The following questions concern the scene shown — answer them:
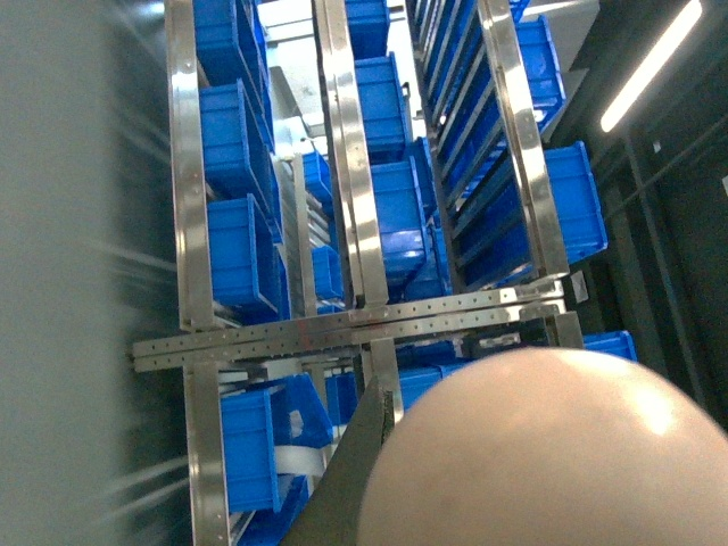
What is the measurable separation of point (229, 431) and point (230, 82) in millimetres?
1363

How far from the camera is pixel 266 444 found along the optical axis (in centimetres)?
142.2

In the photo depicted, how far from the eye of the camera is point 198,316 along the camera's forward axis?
1462 mm

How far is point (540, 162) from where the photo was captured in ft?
4.62

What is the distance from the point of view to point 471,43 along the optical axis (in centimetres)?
180.2

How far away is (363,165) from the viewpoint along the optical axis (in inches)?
58.27

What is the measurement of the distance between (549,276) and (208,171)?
1.18 metres

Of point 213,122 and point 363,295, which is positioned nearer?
point 363,295

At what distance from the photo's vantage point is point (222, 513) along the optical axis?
1.34 m

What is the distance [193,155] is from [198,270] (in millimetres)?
407

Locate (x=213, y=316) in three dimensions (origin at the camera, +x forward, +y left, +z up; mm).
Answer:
(1458, 512, -106)

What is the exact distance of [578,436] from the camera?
6.6cm

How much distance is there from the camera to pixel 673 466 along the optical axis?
0.06m

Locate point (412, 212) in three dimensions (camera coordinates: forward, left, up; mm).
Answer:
(1510, -126, 236)

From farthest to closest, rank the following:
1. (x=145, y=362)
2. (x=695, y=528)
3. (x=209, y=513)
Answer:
(x=145, y=362) → (x=209, y=513) → (x=695, y=528)

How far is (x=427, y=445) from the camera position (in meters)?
0.07

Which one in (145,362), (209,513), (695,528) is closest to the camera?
(695,528)

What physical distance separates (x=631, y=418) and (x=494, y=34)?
5.636 ft

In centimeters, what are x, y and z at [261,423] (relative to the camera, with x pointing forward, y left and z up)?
(144.2, 35.6, -44.4)

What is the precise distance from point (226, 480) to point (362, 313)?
2.151 feet

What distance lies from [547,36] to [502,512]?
1.90 metres

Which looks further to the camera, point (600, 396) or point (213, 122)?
point (213, 122)

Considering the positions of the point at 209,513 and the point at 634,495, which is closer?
the point at 634,495
